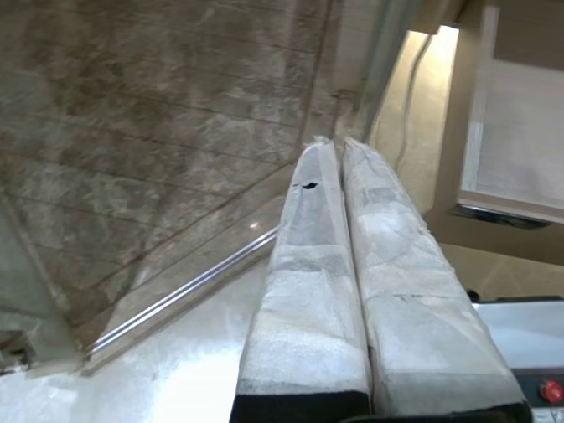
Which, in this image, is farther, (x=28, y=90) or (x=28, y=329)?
(x=28, y=90)

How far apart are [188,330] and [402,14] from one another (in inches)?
26.33

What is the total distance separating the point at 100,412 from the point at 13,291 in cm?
25.1

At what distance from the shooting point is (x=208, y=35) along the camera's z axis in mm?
1046

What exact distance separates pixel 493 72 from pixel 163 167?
574mm

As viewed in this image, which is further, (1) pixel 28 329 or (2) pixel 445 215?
(1) pixel 28 329

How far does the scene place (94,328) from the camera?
93.0cm

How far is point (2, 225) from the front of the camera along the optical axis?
0.960 meters

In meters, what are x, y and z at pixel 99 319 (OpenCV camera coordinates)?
(-0.310, 0.182, 0.935)

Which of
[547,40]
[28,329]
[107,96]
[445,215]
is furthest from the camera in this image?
[107,96]

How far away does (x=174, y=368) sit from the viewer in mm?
938

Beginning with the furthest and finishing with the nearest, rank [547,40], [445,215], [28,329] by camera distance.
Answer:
[28,329]
[547,40]
[445,215]

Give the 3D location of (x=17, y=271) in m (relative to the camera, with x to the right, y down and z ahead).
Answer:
(-0.452, 0.102, 0.940)

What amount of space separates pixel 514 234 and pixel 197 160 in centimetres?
56.5

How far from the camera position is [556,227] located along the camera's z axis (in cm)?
57.1

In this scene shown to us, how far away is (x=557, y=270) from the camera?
95.9 centimetres

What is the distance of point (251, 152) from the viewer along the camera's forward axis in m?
0.999

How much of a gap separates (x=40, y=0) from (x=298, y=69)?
527 millimetres

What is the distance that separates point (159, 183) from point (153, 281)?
17.4cm

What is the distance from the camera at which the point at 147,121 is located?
100.6 centimetres

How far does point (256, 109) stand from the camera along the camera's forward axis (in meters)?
1.018

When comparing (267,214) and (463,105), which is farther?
(267,214)

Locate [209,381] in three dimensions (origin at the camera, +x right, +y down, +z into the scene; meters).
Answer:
(-0.124, 0.286, 0.935)
